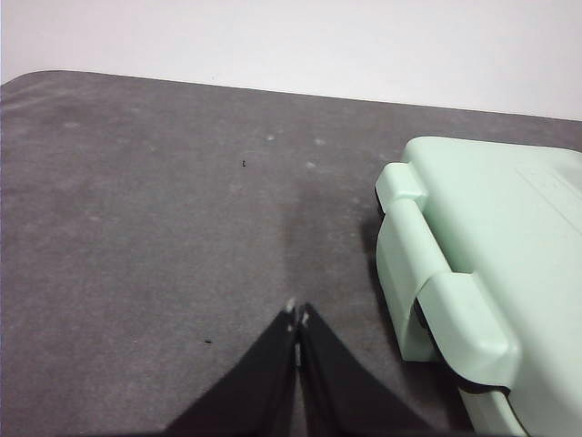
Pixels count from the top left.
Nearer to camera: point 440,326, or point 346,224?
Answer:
point 440,326
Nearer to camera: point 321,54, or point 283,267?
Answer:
point 283,267
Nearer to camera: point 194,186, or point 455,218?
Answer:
point 455,218
